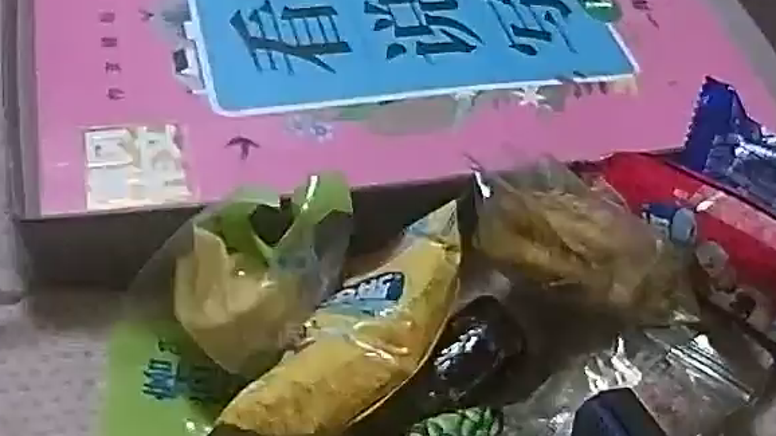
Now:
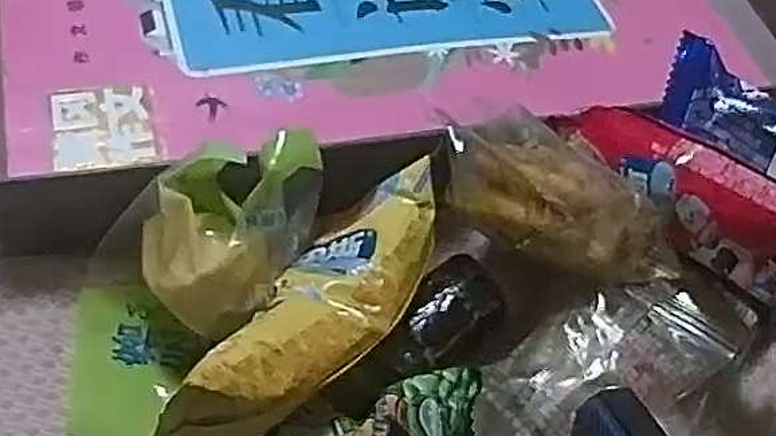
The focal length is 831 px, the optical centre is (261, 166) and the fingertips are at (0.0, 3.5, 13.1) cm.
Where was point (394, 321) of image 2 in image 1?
[420, 361]
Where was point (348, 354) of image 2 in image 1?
[376, 394]
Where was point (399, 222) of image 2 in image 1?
[426, 264]
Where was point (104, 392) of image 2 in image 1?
[134, 425]
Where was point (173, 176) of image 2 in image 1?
[208, 217]
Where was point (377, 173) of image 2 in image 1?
[406, 216]
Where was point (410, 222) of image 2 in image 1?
[437, 265]
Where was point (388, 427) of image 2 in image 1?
out of view
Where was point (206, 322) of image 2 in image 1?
[237, 360]
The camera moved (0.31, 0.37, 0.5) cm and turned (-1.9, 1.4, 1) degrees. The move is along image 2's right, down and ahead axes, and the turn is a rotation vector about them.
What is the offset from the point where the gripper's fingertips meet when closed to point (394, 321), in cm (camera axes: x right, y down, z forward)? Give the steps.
Match in image 1: (420, 361)
Lens distortion: small
Without the rotation = (420, 361) rotated by (1.9, -1.4, -1) degrees = (401, 329)
Parallax in y = 329 - 321 = 8 px, too small to triangulate
Estimated depth ~ 18.8 cm
Right of the camera = (x - centre x) * depth / focal length = (394 - 261) * 18.8 / 831 = 3.0 cm
Down from the camera = (y - centre y) * depth / focal length = (321 - 166) * 18.8 / 831 = 3.5 cm
Offset = (right, down, depth) - fingertips = (3.0, 3.5, 18.8) - (0.0, 3.5, 13.1) = (3.0, 0.0, 5.7) cm
Between the fingers? no
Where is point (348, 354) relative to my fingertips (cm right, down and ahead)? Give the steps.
Match in image 1: (376, 394)
Lens distortion: too large to triangulate
Estimated depth ~ 17.7 cm
Right of the camera = (x - centre x) * depth / focal length = (348 - 261) * 17.7 / 831 = 1.9 cm
Down from the camera = (y - centre y) * depth / focal length = (354 - 166) * 17.7 / 831 = 4.0 cm
Offset = (right, down, depth) - fingertips = (1.9, 4.0, 17.7) - (0.0, 3.5, 13.1) = (1.9, 0.5, 4.6) cm
Between the fingers? no
